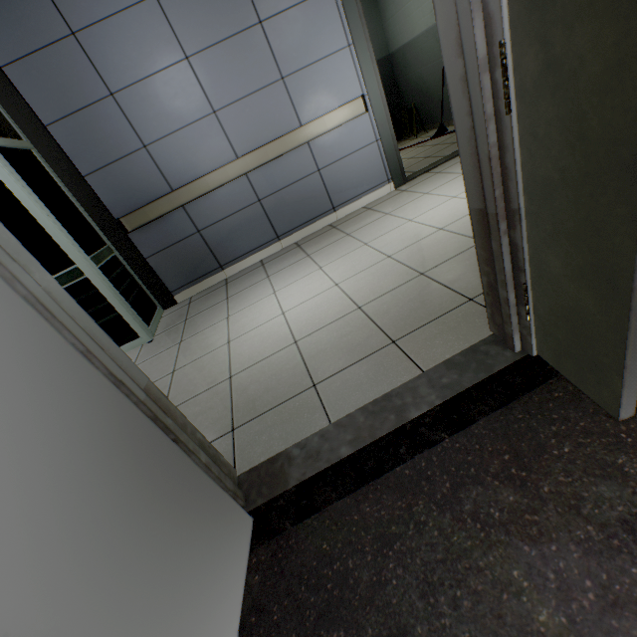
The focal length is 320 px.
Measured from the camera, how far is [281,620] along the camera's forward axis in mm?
958

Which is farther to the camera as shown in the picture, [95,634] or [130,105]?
[130,105]

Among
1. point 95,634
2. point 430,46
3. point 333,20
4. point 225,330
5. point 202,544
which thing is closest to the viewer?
point 95,634

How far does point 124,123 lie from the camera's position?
322 cm

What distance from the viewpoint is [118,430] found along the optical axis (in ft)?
2.74

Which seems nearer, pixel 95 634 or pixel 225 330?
pixel 95 634

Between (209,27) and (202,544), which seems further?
(209,27)

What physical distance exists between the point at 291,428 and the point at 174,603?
81 centimetres

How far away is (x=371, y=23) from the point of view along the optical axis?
6.53 metres

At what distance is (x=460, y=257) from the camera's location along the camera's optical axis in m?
2.20

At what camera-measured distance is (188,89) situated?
3240 millimetres

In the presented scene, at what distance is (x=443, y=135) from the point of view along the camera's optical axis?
568 cm

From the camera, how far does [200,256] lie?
12.9 ft

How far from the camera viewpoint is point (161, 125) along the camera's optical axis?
3.30 meters

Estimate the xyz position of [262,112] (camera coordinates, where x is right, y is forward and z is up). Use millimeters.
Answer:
(-617, 3492, 2254)

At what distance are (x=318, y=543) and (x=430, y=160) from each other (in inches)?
198

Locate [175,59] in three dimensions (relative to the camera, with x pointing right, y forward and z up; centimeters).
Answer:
(-140, 312, 254)

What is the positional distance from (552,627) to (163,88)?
174 inches

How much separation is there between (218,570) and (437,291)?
1740 millimetres

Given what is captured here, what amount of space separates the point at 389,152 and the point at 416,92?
3.92m

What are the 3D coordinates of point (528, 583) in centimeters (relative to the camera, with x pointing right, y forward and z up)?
(53, 81, -68)

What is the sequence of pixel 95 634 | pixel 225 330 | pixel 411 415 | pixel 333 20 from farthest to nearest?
pixel 333 20
pixel 225 330
pixel 411 415
pixel 95 634

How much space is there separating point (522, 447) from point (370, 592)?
66 cm
